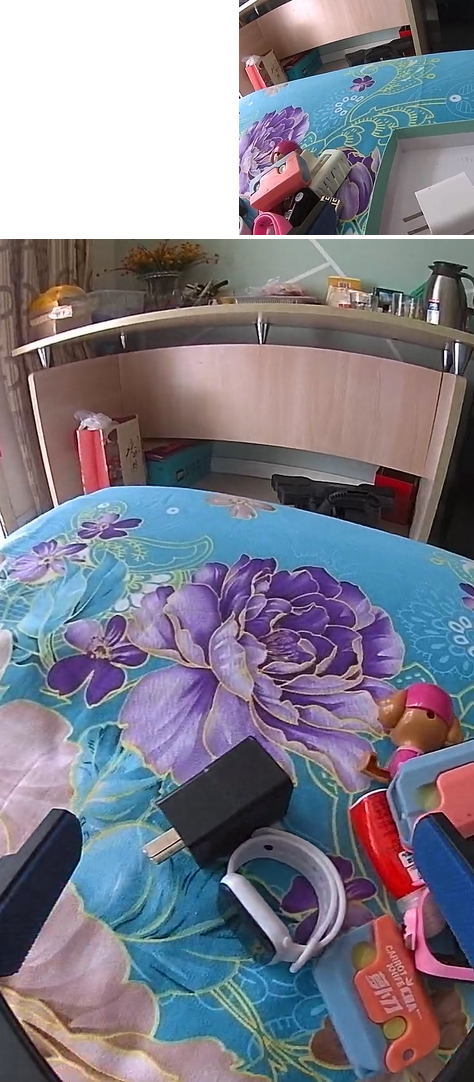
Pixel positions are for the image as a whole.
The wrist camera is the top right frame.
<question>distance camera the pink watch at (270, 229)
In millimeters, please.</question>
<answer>198 millimeters</answer>
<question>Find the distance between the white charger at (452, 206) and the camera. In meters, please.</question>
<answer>0.137 meters</answer>
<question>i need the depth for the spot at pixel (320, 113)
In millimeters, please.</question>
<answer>358 millimeters</answer>
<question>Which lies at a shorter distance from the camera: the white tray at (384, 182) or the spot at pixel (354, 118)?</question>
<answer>the white tray at (384, 182)</answer>
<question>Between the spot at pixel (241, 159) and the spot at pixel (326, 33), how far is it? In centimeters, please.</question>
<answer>134.1 centimeters</answer>
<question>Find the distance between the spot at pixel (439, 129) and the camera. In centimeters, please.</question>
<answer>20.7 centimeters</answer>
